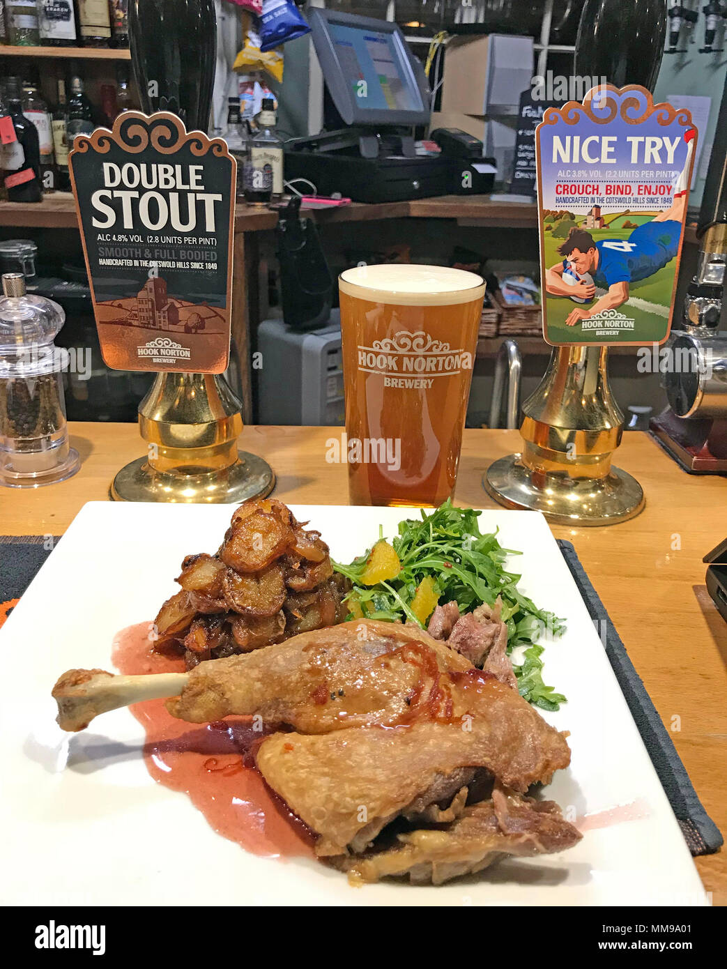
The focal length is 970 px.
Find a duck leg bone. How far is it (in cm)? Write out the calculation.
Position in the image: (108, 693)
Endpoints: (57, 703), (187, 678)
Apparent span = sqrt((187 - 57)**2 + (703 - 678)**2) = 132 px
Physical span ~ 5.9 cm
Distance = focal length * physical span / apparent span = 970 * 5.9 / 132 = 43.4 cm
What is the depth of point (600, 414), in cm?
60.3
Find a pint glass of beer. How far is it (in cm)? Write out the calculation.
Position in the image: (406, 378)
Endpoints: (399, 504), (414, 265)
Apparent span = sqrt((414 - 399)**2 + (504 - 265)**2) = 239 px
Physical span ~ 13.9 cm
Distance = focal length * physical span / apparent span = 970 * 13.9 / 239 = 56.4 cm
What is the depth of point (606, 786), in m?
0.416
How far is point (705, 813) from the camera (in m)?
0.424
